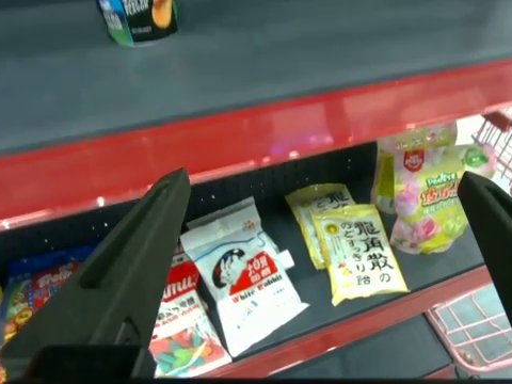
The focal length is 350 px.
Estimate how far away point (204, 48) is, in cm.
29.8
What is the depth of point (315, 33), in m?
0.319
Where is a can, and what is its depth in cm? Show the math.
Position in the image: (141, 20)
Opposite edges: (106, 23), (176, 23)
Size in pixels = 176 - 106 = 70 px
Actual size ≈ 5.8 cm
Distance from the camera = focal length · actual size / size in pixels = 350 · 5.8 / 70 = 29.0 cm
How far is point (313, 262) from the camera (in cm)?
62.2
